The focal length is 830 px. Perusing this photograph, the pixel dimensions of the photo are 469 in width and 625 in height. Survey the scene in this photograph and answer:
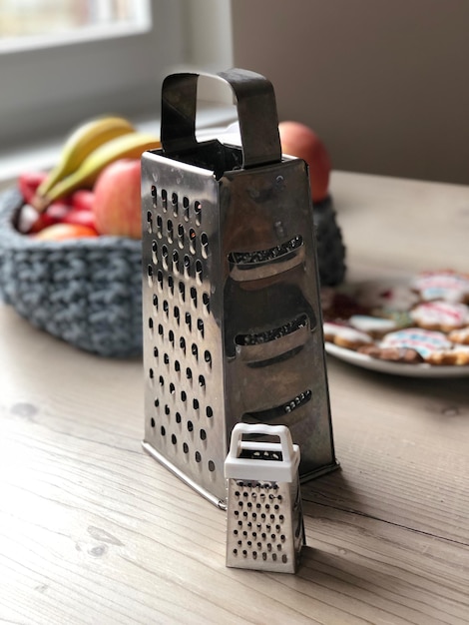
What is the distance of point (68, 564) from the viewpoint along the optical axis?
556mm

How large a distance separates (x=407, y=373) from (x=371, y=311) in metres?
0.14

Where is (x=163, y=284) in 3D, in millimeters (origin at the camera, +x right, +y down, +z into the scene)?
(-55, -22, 644)

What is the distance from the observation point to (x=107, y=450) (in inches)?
27.5

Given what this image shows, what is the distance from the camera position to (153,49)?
5.97 ft

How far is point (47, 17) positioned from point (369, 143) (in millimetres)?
833

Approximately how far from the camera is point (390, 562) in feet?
1.81

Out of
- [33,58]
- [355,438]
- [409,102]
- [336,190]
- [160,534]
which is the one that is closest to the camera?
[160,534]

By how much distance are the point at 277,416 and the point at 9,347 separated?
398mm

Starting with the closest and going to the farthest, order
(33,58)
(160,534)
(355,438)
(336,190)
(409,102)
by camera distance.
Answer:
(160,534), (355,438), (409,102), (336,190), (33,58)

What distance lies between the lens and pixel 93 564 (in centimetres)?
56

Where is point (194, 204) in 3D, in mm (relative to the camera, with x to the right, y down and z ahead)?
(-28, -76, 582)

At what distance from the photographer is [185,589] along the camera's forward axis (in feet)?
1.74

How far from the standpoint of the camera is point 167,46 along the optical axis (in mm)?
1842

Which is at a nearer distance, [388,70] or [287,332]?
[287,332]

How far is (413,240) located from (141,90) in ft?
3.06

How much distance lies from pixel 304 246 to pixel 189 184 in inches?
3.8

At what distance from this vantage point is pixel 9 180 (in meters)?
1.32

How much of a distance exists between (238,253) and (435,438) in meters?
0.25

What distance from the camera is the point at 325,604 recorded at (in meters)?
0.51

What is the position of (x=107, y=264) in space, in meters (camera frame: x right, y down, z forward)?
(-0.13, -0.05, 0.83)

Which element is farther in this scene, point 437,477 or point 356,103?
point 356,103

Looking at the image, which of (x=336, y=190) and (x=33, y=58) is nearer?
(x=336, y=190)
